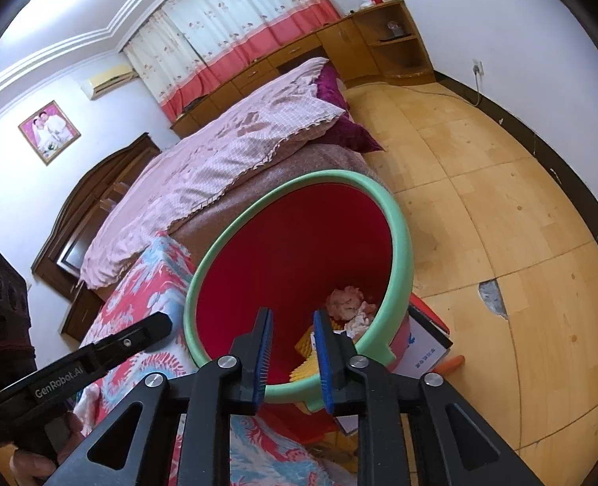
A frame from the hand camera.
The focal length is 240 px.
Is the wooden floor located at (497, 179) more remote from the camera than the surface at (423, 342)?
(A) Yes (B) No
(A) Yes
depth check: the surface at (209, 60) beyond the surface at (91, 218)?
(A) Yes (B) No
(A) Yes
Next, the distance between the surface at (91, 218) and the wooden floor located at (497, 179).
(A) 156 cm (B) 87 cm (C) 505 cm (D) 281 cm
(D) 281 cm
I need to know: is the surface at (346, 366) nearer the camera than the surface at (371, 312) is?
(A) Yes (B) No
(A) Yes
From the camera's point of view, how much farther is the surface at (92, 177) than the surface at (254, 352)?
(A) 232 cm (B) 335 cm (C) 161 cm
(C) 161 cm
